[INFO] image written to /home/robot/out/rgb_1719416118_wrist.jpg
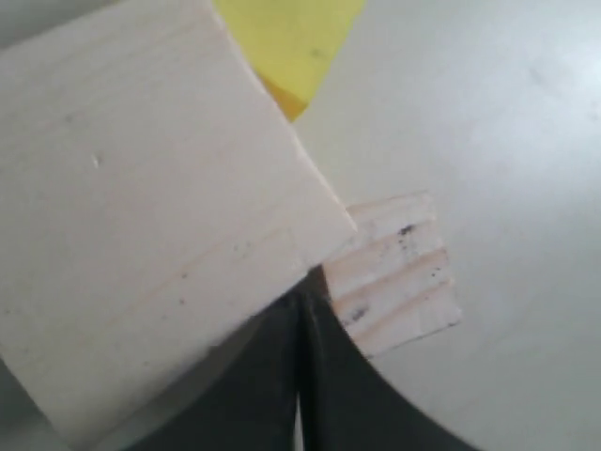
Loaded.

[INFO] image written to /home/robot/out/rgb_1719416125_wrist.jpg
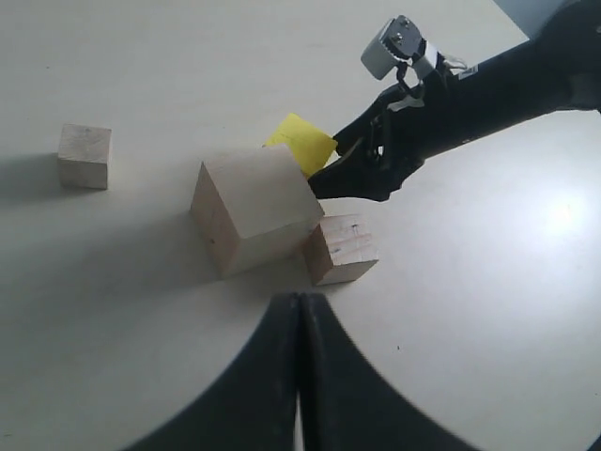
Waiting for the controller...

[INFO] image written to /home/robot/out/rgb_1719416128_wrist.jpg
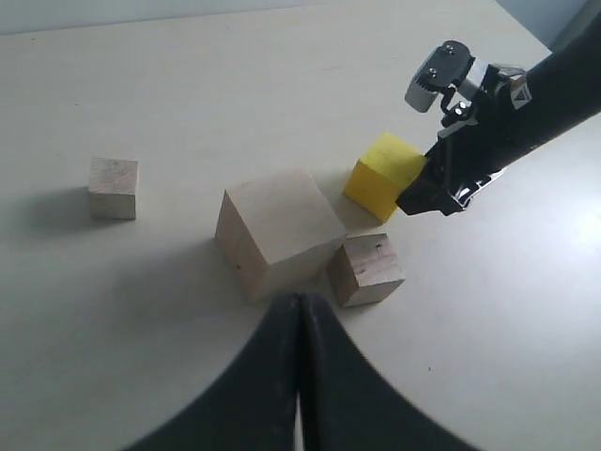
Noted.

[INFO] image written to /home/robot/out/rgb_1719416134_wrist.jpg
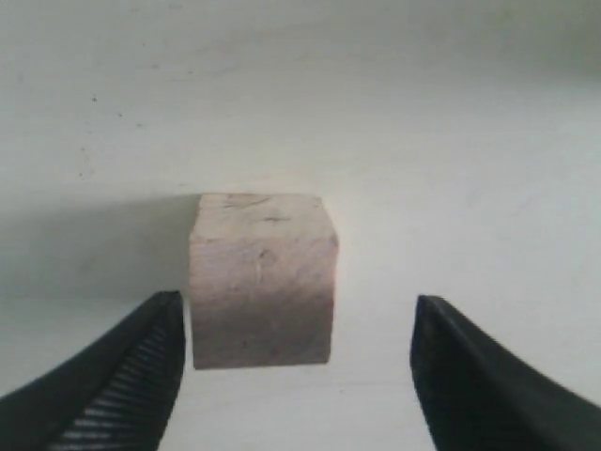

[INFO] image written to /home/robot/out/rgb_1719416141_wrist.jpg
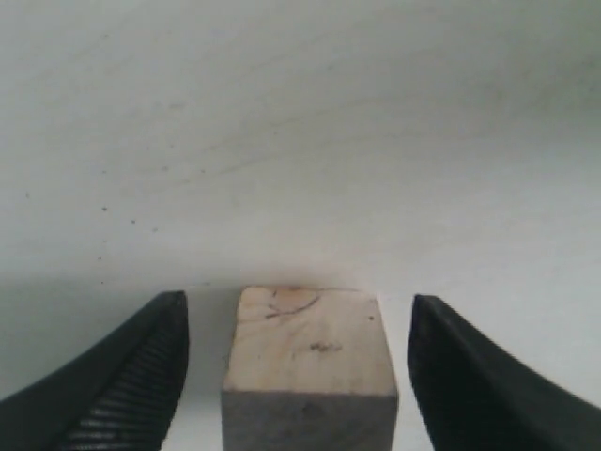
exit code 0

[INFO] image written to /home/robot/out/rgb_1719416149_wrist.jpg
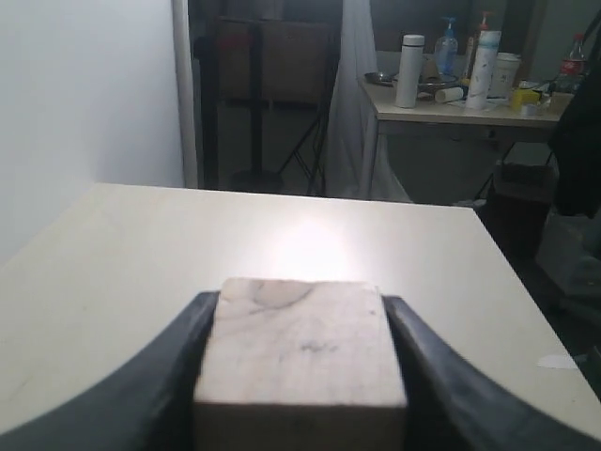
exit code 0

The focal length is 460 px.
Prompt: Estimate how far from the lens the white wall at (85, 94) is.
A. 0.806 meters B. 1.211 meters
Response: A

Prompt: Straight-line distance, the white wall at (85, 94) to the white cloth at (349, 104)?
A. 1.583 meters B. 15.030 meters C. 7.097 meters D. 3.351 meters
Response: A

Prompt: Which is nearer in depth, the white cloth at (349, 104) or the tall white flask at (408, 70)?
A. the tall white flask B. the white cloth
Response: A

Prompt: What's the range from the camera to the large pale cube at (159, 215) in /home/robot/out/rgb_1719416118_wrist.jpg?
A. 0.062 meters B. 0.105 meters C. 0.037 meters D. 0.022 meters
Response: B

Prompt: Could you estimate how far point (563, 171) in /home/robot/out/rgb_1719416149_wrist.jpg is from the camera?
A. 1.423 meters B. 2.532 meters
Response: A

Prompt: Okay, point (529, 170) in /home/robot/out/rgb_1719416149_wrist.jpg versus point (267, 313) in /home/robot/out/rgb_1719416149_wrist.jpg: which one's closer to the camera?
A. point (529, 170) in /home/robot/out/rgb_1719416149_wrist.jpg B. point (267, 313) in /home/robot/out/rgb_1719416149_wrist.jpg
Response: B

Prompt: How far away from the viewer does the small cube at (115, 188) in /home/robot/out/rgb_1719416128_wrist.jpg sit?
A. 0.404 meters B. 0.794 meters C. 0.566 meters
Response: A

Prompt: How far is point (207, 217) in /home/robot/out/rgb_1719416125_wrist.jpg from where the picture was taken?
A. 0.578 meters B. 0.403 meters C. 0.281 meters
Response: B

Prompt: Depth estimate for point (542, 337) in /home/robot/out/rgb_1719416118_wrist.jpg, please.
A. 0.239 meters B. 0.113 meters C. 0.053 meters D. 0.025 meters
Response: A

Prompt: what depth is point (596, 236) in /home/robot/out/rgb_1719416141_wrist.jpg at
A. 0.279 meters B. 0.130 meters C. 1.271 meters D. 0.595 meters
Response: B

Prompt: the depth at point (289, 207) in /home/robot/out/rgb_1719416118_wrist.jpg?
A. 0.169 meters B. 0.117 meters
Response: B

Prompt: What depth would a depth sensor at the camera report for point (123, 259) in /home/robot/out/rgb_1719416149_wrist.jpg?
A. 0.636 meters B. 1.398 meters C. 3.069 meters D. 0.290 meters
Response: A

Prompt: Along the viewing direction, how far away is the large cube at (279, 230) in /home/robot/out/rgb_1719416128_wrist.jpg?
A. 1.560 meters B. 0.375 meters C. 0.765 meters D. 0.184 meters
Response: B

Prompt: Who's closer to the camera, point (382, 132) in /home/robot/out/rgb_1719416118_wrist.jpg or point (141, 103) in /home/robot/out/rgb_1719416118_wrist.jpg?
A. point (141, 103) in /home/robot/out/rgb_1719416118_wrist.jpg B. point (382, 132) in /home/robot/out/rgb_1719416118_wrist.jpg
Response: A

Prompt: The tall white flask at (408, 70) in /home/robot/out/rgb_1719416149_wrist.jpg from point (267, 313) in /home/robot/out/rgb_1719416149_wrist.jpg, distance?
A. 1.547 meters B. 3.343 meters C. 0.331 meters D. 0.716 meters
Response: A

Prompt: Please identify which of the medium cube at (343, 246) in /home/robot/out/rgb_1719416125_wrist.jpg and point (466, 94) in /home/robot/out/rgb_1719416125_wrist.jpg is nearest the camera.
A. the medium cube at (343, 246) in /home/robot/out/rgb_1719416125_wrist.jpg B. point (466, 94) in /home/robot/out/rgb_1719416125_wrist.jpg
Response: B

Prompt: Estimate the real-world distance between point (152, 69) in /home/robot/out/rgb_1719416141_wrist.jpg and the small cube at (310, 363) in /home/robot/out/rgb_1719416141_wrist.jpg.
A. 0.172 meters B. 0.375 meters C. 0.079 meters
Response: C

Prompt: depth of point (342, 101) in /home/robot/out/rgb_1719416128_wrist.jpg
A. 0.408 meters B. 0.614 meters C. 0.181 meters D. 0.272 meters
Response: B

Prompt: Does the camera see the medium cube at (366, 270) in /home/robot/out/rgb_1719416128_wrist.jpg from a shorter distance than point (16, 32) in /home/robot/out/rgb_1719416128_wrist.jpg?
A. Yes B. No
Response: A

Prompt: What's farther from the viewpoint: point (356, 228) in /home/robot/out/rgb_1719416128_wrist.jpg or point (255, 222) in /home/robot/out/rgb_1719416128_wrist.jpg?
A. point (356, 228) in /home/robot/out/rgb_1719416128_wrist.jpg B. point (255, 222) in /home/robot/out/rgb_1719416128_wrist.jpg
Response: A

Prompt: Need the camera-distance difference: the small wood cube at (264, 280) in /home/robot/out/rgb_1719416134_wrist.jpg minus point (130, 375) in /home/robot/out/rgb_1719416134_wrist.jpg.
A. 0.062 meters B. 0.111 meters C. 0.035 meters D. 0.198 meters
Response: C

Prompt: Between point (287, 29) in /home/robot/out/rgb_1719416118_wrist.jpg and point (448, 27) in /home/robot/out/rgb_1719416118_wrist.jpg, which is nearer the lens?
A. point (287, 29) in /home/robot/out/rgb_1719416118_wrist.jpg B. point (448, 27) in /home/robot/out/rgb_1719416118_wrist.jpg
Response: A

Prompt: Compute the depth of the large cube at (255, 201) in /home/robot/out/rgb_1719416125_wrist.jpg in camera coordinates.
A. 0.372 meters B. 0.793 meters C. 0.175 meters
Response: A

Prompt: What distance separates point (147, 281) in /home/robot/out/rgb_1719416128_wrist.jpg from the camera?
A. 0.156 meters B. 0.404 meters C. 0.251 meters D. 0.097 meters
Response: B

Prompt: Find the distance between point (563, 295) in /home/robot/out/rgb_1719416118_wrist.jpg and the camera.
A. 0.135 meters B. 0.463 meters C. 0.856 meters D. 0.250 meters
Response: D

